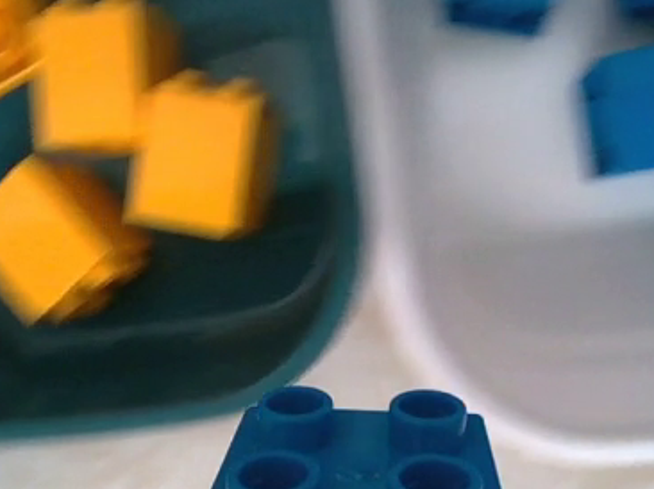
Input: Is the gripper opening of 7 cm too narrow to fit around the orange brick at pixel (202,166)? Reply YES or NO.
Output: NO
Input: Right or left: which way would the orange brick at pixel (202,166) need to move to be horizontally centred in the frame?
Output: right
